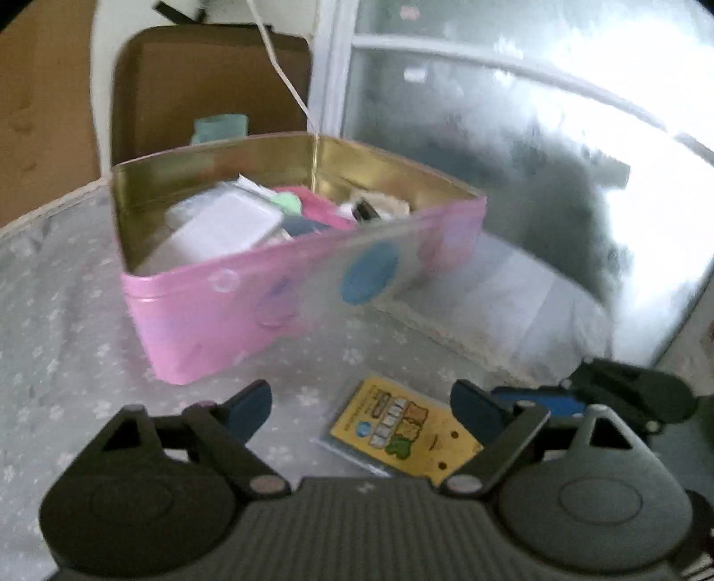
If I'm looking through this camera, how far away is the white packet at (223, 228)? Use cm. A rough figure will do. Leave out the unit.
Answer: 21
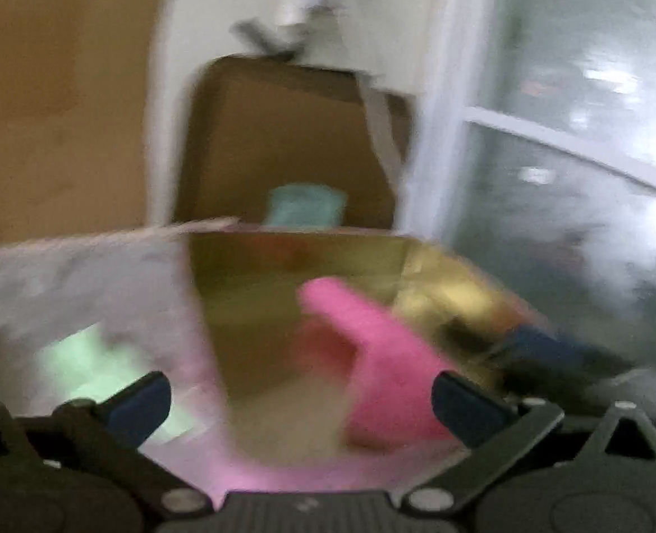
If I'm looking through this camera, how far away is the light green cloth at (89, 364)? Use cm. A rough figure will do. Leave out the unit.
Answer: 26
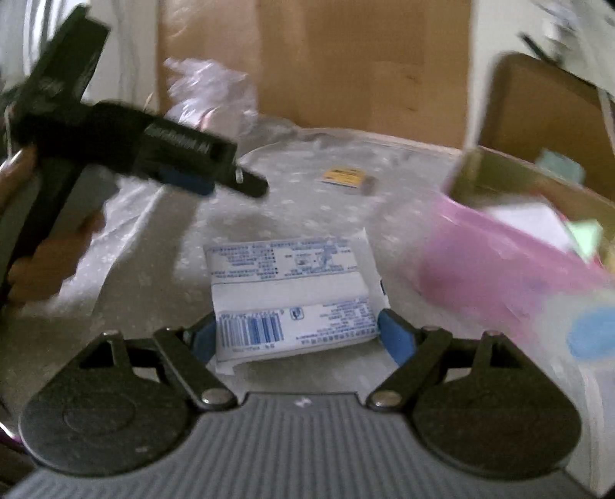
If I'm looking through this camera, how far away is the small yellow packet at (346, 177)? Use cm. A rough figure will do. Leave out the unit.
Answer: 33
